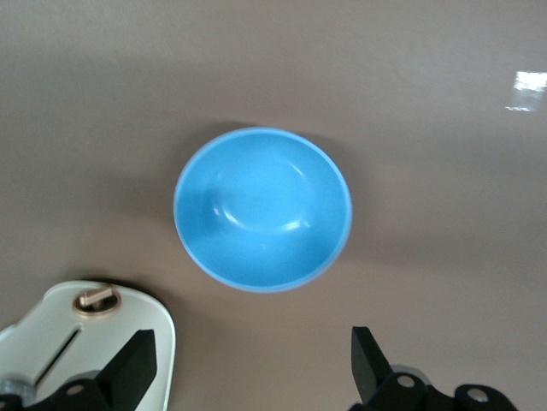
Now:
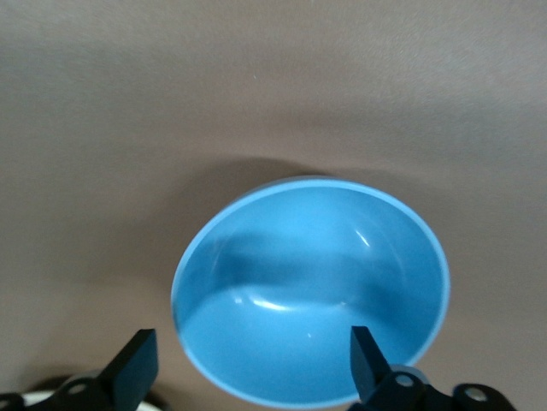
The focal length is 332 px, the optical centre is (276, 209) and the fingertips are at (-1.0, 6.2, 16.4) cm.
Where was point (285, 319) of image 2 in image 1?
[247, 234]
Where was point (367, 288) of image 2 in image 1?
[300, 215]
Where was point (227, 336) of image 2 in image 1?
[209, 239]
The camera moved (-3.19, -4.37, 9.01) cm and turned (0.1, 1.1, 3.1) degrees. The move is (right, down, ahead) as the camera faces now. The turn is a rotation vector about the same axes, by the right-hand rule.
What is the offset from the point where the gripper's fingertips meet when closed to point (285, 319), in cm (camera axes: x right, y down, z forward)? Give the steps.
Same point in image 1: (247, 234)
Lens distortion: small
Without the rotation = (247, 234) rotated by (-0.1, -1.1, -3.1) degrees = (242, 236)
Disparity in y = 236 - 319 = -83 px
Pixels from centre = 236 - 209 = 27 px
Depth = (focal length * move down - pixels from centre * move ahead) / disparity = (332 * (-4.37) - 27 * 9.01) / (-83) = (-1450.84 - 243.27) / (-83) = -1694.11 / (-83) = 20.4 cm
Right of the camera = (x - centre x) * depth / focal length = (285 - 276) * 20.4 / 332 = 0.6 cm
Down from the camera = (y - centre y) * depth / focal length = (319 - 209) * 20.4 / 332 = 6.8 cm
Offset = (right, down, depth) - fingertips = (0.6, 6.8, 20.4) - (-1.0, 6.2, 16.4) = (1.6, 0.6, 4.0) cm
Is that point where the fingertips would close? no
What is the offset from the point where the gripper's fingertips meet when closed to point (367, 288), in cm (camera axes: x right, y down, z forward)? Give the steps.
Same point in image 1: (300, 215)
Lens distortion: small
Without the rotation = (300, 215) rotated by (-0.1, -1.1, -3.1) degrees = (294, 214)
Disparity in y = 214 - 288 = -74 px
Pixels from centre = 214 - 209 = 5 px
Depth = (focal length * move down - pixels from centre * move ahead) / disparity = (332 * (-4.37) - 5 * 9.01) / (-74) = (-1450.84 - 45.05) / (-74) = -1495.89 / (-74) = 20.2 cm
Right of the camera = (x - centre x) * depth / focal length = (367 - 276) * 20.2 / 332 = 5.5 cm
Down from the camera = (y - centre y) * depth / focal length = (288 - 209) * 20.2 / 332 = 4.8 cm
Offset = (right, down, depth) - fingertips = (5.5, 4.8, 20.2) - (-1.0, 6.2, 16.4) = (6.5, -1.4, 3.8) cm
Is that point where the fingertips would close? no
